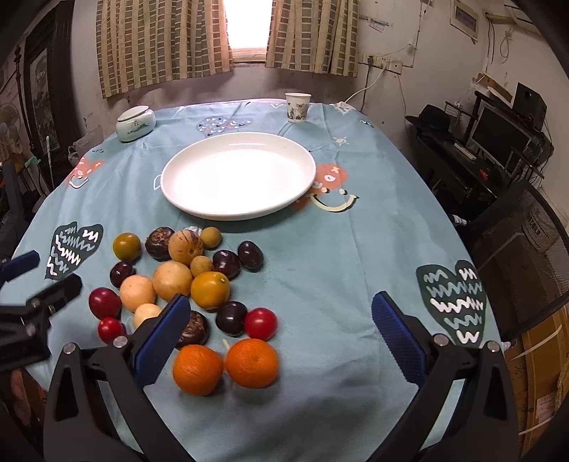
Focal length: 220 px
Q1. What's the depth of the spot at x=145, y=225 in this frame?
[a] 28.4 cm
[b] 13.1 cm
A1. [a]

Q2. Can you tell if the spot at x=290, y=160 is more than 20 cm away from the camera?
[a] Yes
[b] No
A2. [a]

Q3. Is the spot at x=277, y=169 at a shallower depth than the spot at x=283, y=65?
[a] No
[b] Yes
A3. [b]

